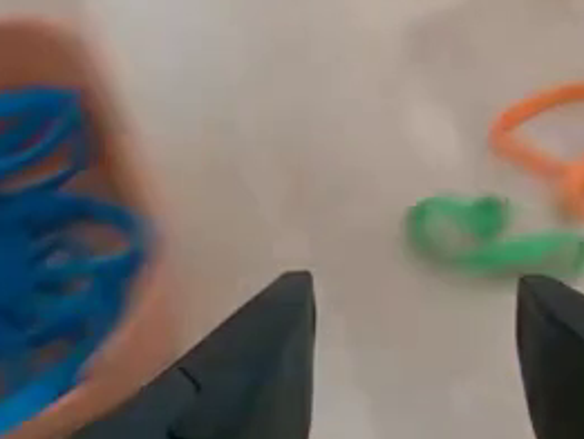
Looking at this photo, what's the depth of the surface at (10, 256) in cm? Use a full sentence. By my estimate, the surface at (10, 256) is 19.9 cm from the camera.
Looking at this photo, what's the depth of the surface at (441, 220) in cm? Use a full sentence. By my estimate, the surface at (441, 220) is 22.9 cm from the camera.
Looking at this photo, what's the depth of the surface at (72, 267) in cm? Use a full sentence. By my estimate, the surface at (72, 267) is 20.1 cm from the camera.
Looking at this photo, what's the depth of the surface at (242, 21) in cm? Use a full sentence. By my estimate, the surface at (242, 21) is 27.2 cm from the camera.
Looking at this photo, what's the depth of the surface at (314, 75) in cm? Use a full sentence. By my estimate, the surface at (314, 75) is 25.8 cm from the camera.
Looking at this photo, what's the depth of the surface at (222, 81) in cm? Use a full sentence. By my estimate, the surface at (222, 81) is 25.9 cm from the camera.
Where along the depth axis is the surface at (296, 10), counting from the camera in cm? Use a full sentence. Relative to the camera, the surface at (296, 10) sits at a depth of 27.3 cm.
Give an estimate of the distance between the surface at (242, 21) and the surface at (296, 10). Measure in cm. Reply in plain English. Straight-line distance, the surface at (242, 21) to the surface at (296, 10): 2.1 cm.
